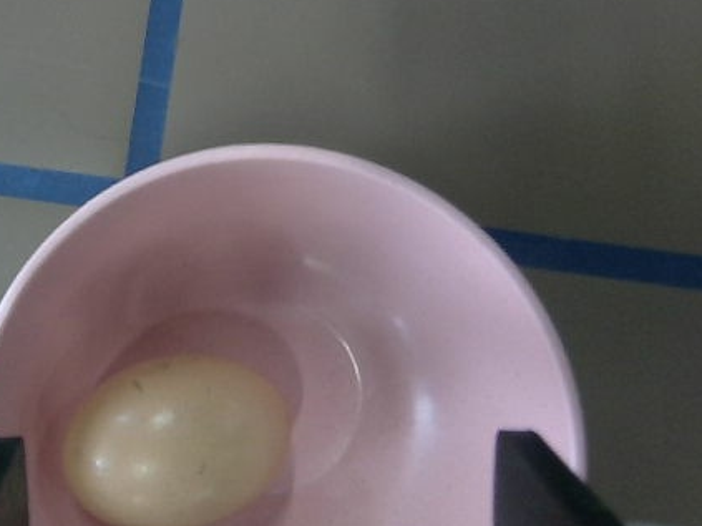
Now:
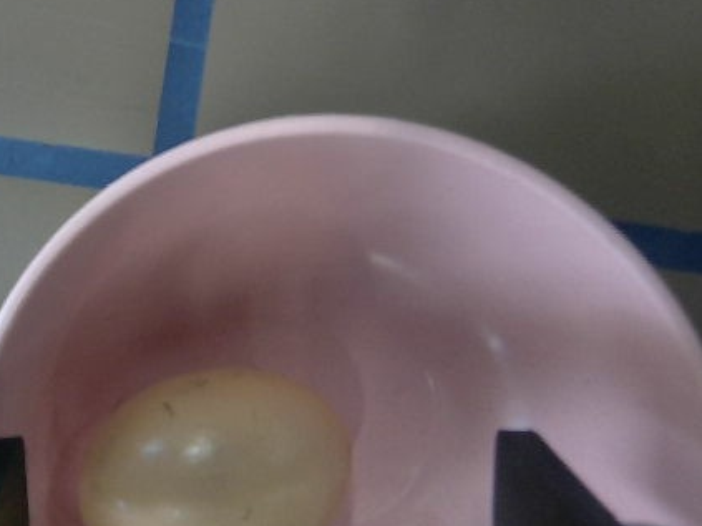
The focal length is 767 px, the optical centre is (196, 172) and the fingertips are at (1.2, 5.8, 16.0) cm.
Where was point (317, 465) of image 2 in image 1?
[260, 431]
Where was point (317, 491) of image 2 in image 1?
[261, 452]
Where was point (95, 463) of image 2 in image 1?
[76, 432]
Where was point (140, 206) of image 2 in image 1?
[113, 220]
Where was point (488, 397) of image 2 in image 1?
[404, 383]
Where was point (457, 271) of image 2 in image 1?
[375, 273]
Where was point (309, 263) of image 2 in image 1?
[255, 265]
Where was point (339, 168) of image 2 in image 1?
[275, 186]
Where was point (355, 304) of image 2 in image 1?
[294, 301]
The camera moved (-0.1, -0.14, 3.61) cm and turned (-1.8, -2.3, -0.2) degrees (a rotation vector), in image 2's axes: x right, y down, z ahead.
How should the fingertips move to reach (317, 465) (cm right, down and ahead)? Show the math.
Same point in image 1: (260, 431)
Lens distortion: small
Without the rotation = (260, 431) rotated by (1.8, 2.3, 0.2) degrees = (289, 406)
Disparity in y = 406 − 465 = -59 px
Pixels from centre = 406 − 172 = 234 px
Depth = (focal length × move down − pixels from centre × move ahead) / disparity = (767 × (-0.14) − 234 × 3.61) / (-59) = (-107.38 − 844.74) / (-59) = -952.12 / (-59) = 16.1 cm
Right of the camera = (x − centre x) × depth / focal length = (317 − 196) × 16.1 / 767 = 2.5 cm
Down from the camera = (y − centre y) × depth / focal length = (465 − 172) × 16.1 / 767 = 6.2 cm
From the fingertips = (right, down, depth) − fingertips = (2.5, 6.2, 16.1) − (1.2, 5.8, 16.0) = (1.3, 0.4, 0.1) cm
Between the fingers? yes
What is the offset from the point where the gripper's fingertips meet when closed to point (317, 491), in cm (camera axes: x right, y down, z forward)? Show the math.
Same point in image 1: (261, 452)
Lens distortion: small
Without the rotation = (261, 452) rotated by (1.8, 2.3, 0.2) degrees = (290, 426)
Disparity in y = 426 − 491 = -65 px
Pixels from centre = 426 − 172 = 254 px
Depth = (focal length × move down − pixels from centre × move ahead) / disparity = (767 × (-0.14) − 254 × 3.61) / (-65) = (-107.38 − 916.94) / (-65) = -1024.32 / (-65) = 15.8 cm
Right of the camera = (x − centre x) × depth / focal length = (317 − 196) × 15.8 / 767 = 2.5 cm
Down from the camera = (y − centre y) × depth / focal length = (491 − 172) × 15.8 / 767 = 6.6 cm
From the fingertips = (right, down, depth) − fingertips = (2.5, 6.6, 15.8) − (1.2, 5.8, 16.0) = (1.3, 0.8, -0.2) cm
Between the fingers? yes
